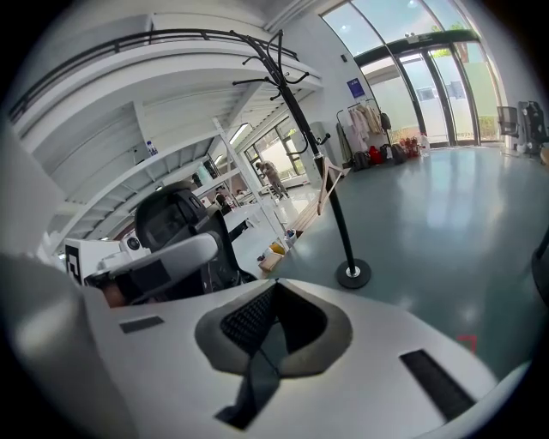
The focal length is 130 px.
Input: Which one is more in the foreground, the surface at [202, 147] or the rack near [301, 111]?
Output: The rack near [301, 111].
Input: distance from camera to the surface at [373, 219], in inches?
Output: 53.8 in.
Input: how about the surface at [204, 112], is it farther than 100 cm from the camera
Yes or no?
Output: Yes.
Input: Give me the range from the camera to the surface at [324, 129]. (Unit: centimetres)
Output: 318.9 cm.
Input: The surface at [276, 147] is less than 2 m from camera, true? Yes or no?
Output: No.
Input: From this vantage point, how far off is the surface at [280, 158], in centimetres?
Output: 511.5 cm.
